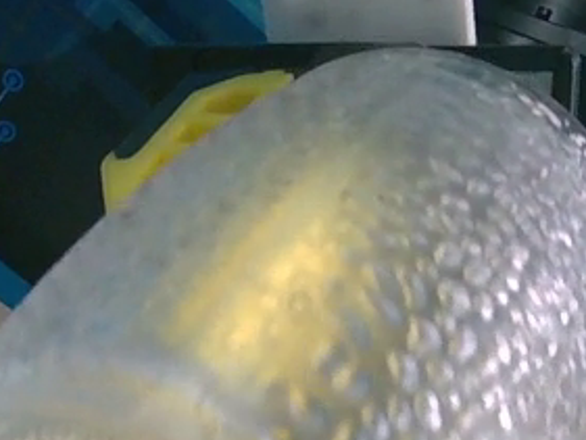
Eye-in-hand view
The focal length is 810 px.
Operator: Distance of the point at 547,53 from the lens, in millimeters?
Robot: 178 mm
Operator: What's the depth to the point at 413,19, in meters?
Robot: 0.182 m
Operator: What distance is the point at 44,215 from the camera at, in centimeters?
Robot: 71.9 cm
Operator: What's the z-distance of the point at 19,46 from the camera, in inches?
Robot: 27.0 in
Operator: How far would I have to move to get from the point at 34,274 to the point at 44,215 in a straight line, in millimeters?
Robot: 55 mm
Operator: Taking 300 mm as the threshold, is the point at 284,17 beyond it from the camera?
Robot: no
